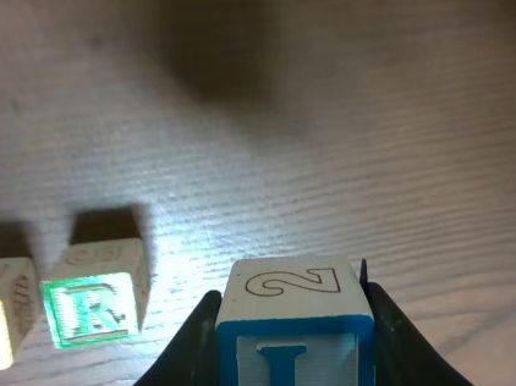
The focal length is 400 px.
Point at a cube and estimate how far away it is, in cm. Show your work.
Position in the image: (295, 326)
Endpoints: (217, 328), (373, 328)
Size in the image = 373 − 217 = 156 px
Physical size ≈ 2.9 cm
Depth = focal length × physical size / size in the image = 400 × 2.9 / 156 = 7.4 cm
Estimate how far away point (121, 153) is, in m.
0.158
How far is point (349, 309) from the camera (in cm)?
7.4
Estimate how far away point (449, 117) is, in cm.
18.3
